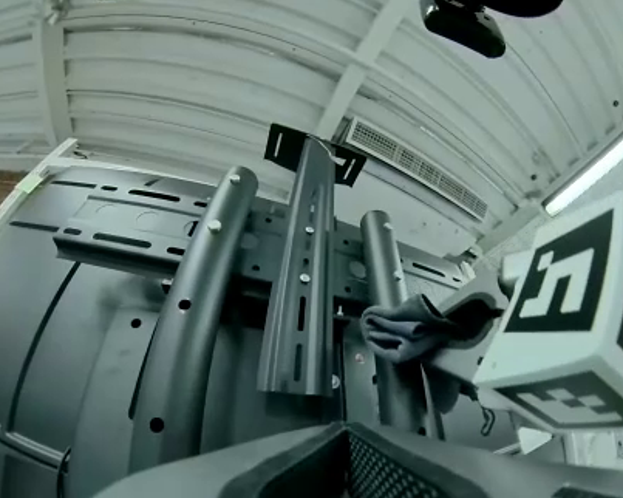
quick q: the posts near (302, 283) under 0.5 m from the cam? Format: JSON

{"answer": true}

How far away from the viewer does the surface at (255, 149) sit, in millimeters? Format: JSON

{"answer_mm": 1758}

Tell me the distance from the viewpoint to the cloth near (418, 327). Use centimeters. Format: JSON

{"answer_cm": 15.3}

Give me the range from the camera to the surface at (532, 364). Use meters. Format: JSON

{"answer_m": 0.053}

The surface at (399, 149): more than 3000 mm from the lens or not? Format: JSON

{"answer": false}

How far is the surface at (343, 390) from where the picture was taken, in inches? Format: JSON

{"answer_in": 9.7}

